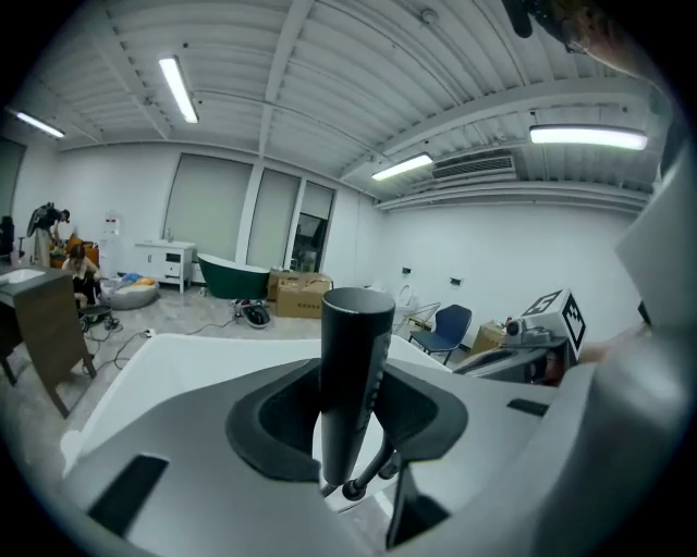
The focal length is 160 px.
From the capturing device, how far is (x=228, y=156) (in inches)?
91.97

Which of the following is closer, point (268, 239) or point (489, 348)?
point (489, 348)

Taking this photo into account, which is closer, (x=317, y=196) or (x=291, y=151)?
(x=291, y=151)

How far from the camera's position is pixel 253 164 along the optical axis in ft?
8.748

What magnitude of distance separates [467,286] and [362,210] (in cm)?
296.4

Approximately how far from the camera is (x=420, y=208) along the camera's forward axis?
337.2cm

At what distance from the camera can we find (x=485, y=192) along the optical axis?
1.852 metres

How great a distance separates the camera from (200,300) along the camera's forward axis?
210.0 centimetres

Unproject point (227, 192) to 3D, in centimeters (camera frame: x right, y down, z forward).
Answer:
(-229.7, -173.5, 258.4)

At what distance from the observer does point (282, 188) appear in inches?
123.44

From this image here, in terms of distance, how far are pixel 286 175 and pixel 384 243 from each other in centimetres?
292.2

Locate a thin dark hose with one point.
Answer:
(370, 475)

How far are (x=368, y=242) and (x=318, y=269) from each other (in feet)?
4.937

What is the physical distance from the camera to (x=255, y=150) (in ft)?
7.831

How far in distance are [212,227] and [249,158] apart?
157.6cm

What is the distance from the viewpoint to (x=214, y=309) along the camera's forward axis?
6.564ft

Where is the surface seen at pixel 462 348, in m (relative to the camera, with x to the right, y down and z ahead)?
(2.020, 1.178, 2.323)

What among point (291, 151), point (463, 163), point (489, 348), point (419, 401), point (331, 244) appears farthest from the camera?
point (331, 244)
